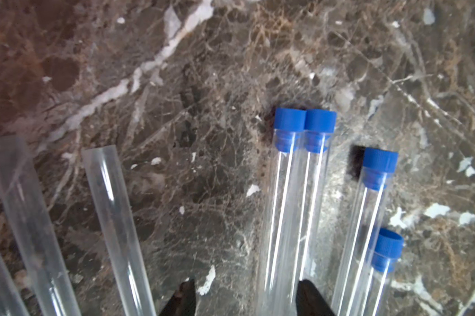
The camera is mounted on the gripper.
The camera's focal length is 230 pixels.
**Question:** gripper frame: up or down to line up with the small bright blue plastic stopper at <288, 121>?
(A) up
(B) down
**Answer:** A

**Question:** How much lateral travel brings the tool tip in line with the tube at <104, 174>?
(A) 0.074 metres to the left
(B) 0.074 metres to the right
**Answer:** A

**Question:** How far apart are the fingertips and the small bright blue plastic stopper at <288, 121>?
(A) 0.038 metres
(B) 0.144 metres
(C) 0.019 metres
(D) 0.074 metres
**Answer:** D

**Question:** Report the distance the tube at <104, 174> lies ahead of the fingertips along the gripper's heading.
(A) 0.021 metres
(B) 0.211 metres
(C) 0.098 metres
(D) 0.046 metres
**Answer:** D

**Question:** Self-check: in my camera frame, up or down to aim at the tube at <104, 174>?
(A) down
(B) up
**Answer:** B

